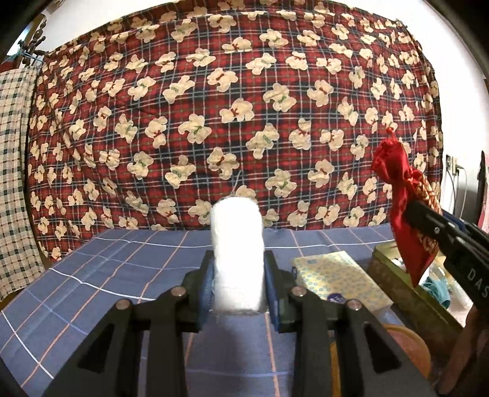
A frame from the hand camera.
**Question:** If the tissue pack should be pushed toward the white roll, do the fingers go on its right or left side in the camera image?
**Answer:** Right

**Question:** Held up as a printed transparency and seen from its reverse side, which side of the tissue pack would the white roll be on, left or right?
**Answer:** Right

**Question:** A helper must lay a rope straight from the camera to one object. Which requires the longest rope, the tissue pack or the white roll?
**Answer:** The tissue pack

